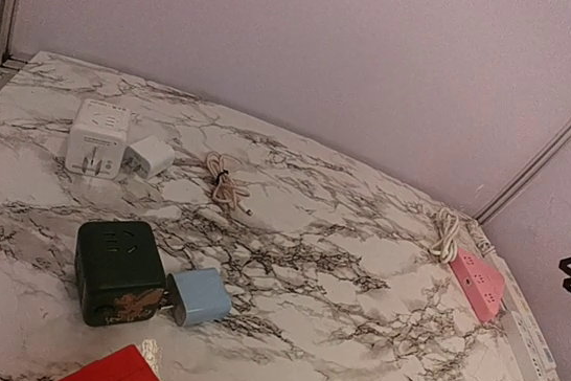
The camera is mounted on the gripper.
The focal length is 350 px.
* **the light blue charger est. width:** 47 millimeters.
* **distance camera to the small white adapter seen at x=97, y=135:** 282 millimeters.
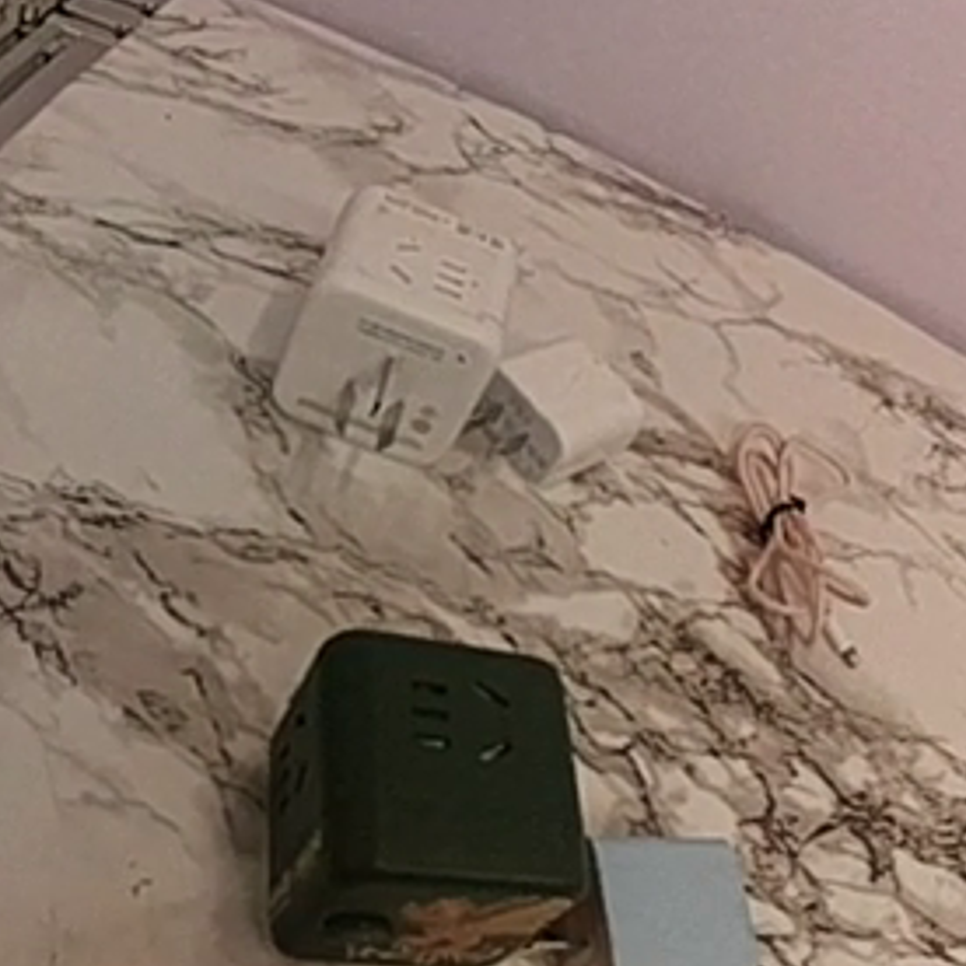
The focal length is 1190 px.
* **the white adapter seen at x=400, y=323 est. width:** 55 millimeters.
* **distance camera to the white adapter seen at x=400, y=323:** 322 millimeters.
